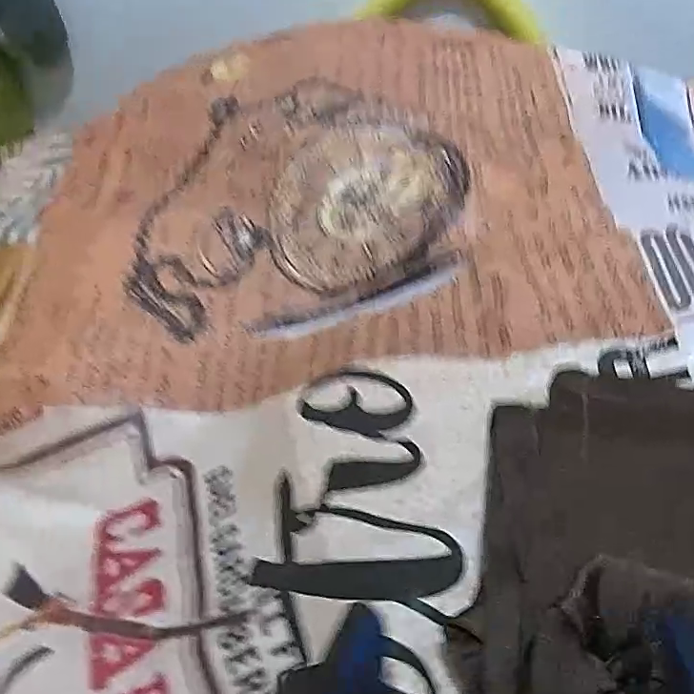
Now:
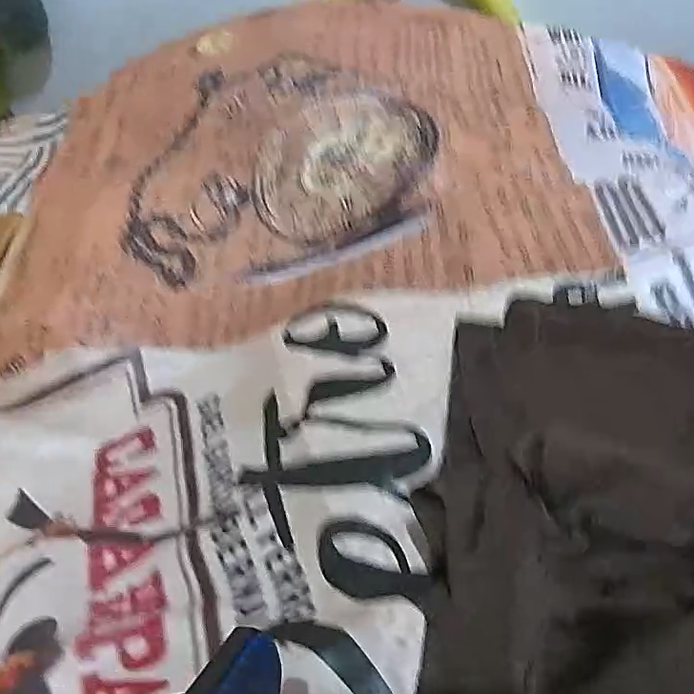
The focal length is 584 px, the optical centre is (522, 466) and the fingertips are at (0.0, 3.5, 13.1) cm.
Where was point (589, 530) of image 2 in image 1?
[650, 679]
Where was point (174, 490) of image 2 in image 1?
[180, 577]
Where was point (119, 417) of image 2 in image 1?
[122, 486]
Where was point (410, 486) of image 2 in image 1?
[441, 601]
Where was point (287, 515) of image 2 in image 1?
[303, 623]
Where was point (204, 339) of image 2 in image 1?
[213, 401]
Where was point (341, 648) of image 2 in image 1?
out of view
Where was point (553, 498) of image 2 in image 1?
[609, 642]
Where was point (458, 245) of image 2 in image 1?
[491, 301]
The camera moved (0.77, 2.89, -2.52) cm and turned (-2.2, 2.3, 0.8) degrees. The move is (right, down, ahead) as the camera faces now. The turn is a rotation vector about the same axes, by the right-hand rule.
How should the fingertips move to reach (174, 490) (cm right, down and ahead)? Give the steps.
Match in image 1: (180, 577)
Lens distortion: too large to triangulate
Depth by eye ≈ 23.0 cm
Right of the camera ≈ -15.7 cm
Down from the camera ≈ 1.1 cm
Offset = (right, down, depth) - fingertips = (-15.7, 1.1, 23.0) - (0.0, 3.5, 13.1) = (-15.7, -2.4, 9.9) cm
Would the fingertips close on that exact spot? no
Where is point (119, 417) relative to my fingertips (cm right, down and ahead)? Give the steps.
Match in image 1: (122, 486)
Lens distortion: too large to triangulate
Depth by eye ≈ 25.4 cm
Right of the camera ≈ -21.2 cm
Down from the camera ≈ -2.6 cm
Offset = (right, down, depth) - fingertips = (-21.2, -2.6, 25.4) - (0.0, 3.5, 13.1) = (-21.2, -6.1, 12.3) cm
Would the fingertips close on that exact spot? no
